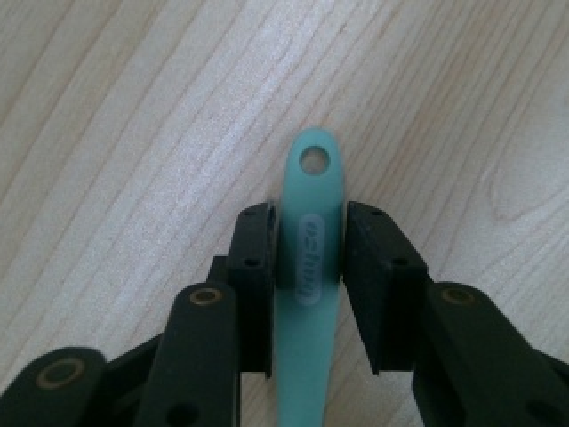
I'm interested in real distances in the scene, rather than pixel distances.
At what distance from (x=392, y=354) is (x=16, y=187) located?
0.359 feet

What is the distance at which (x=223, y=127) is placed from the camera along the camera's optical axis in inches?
4.24

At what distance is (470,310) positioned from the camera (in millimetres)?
67

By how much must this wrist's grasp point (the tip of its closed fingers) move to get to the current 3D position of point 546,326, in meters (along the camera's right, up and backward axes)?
(0.071, -0.025, -0.001)

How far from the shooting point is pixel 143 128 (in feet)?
0.35

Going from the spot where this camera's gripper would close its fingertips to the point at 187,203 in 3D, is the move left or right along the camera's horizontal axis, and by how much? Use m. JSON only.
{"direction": "left", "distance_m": 0.033}

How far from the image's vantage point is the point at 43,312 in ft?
0.37

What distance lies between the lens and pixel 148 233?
0.11 m

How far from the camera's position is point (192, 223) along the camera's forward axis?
0.361ft

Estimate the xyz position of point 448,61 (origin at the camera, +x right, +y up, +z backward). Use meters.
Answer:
(0.045, 0.042, -0.107)

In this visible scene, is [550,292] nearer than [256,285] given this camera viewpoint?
No

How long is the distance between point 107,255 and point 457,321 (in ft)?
0.30

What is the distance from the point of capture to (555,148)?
0.11 meters

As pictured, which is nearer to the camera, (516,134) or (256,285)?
(256,285)

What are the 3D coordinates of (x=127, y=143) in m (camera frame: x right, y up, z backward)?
(-0.045, 0.020, -0.108)

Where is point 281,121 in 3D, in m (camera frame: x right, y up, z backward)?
(-0.001, 0.026, -0.108)

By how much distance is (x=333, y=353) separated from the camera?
0.364 feet

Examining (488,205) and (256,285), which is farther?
(488,205)

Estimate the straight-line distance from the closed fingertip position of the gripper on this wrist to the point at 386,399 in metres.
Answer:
0.05

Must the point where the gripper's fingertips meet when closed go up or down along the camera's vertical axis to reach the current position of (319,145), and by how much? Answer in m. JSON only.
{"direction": "up", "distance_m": 0.026}

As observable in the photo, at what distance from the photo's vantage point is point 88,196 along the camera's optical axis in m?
0.11

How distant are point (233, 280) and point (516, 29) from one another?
4.02 inches

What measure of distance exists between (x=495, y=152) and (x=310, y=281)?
0.213 ft

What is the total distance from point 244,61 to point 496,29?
2.74 inches

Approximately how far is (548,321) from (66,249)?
0.466 ft
